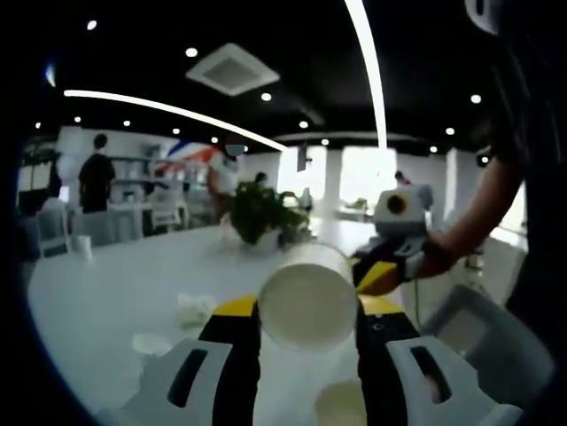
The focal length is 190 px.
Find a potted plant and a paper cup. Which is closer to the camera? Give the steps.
Potted plant: at (259, 212), depth ≈ 70.5 cm
Paper cup: at (307, 302), depth ≈ 8.7 cm
Compare the depths: 8.7 < 70.5
Answer: paper cup
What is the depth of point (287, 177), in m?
5.94
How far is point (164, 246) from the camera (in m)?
0.72
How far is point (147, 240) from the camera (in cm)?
75.6
